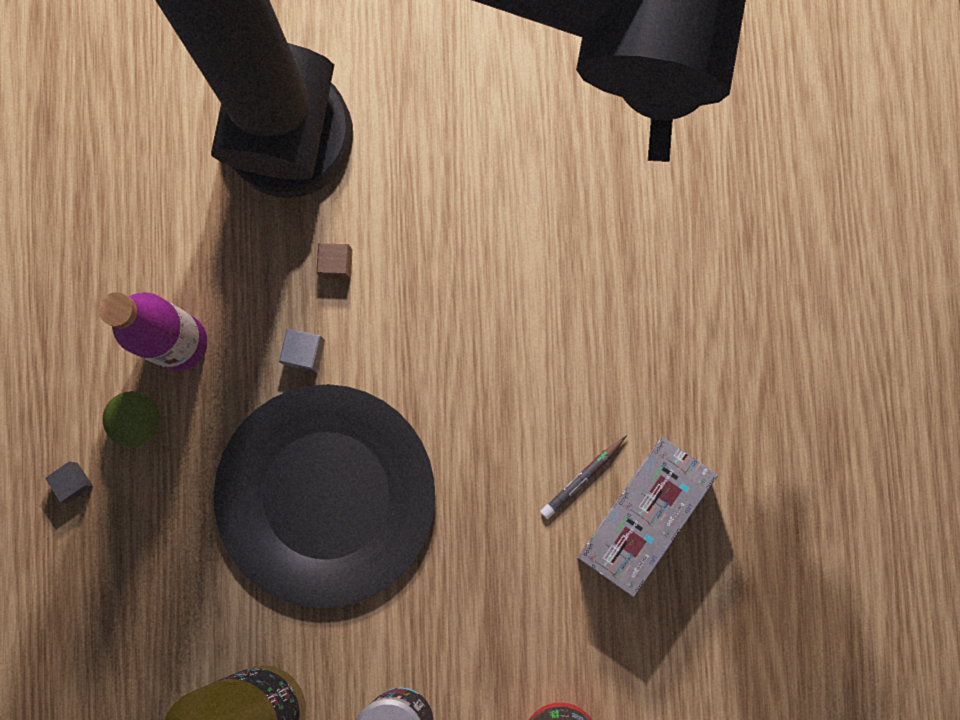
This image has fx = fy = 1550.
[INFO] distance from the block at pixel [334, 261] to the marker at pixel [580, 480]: 0.33 m
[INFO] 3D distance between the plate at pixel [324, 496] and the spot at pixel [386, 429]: 0.09 m
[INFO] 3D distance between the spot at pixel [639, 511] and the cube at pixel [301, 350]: 0.37 m
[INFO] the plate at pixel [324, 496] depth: 1.57 m
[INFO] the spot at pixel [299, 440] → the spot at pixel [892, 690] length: 0.64 m
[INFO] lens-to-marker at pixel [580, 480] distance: 1.55 m
